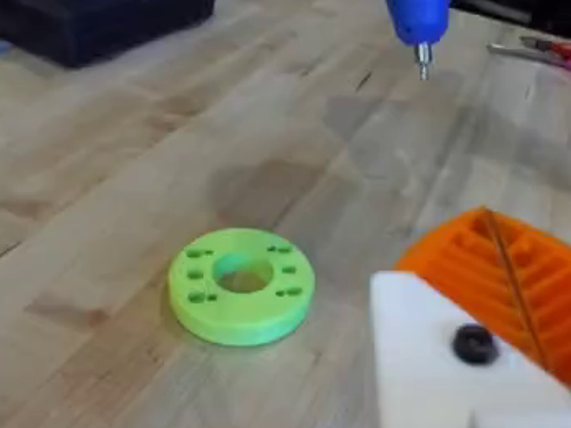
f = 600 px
Q1. Can you tell if point column 25, row 138 is more than 30 centimetres away from the camera?
A1. yes

Q2. camera distance: point column 568, row 12 less than point column 342, row 276?
A2. no

Q3. depth of point column 328, row 204
A rough figure will do. Say it as you would aloud.
A3. forty-seven centimetres

Q4. If I drew a straight line from point column 568, row 12 to point column 342, row 276, how long would it be? A rough figure will do. Say it as you would aloud.
A4. one hundred seventy-four centimetres

